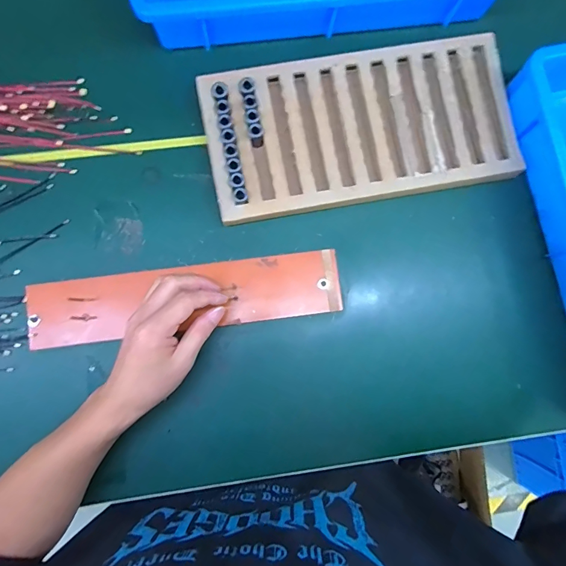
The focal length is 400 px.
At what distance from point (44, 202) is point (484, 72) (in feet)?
1.782

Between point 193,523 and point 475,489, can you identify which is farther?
point 475,489

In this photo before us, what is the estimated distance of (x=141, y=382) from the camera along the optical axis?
0.375 metres

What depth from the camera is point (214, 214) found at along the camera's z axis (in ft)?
1.511

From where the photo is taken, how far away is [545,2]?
0.555 m

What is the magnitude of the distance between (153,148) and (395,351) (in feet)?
1.230

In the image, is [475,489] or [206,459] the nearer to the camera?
[206,459]

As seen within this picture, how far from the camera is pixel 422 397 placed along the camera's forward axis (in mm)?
469

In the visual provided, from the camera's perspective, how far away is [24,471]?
36.9 cm

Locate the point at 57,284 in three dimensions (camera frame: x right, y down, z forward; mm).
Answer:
(-250, 2, 442)

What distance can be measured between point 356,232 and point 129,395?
0.300 metres

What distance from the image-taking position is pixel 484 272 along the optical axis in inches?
19.03

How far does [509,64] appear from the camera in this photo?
1.741ft

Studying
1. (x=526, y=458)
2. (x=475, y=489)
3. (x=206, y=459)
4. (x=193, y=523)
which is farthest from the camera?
(x=526, y=458)

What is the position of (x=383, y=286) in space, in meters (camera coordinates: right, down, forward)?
(0.119, 0.004, 0.475)

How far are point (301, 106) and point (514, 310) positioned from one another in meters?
0.352

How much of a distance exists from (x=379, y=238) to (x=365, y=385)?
0.173 meters

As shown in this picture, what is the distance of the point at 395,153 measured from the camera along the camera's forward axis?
0.464 meters

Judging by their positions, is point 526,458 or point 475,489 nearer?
point 475,489

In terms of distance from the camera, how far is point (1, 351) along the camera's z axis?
43.1 cm

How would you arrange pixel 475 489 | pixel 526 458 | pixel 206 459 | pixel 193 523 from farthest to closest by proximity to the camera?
pixel 526 458 → pixel 475 489 → pixel 206 459 → pixel 193 523

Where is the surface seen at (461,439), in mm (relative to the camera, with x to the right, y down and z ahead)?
(205, 180, 458)

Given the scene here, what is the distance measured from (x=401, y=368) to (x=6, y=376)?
0.441 metres
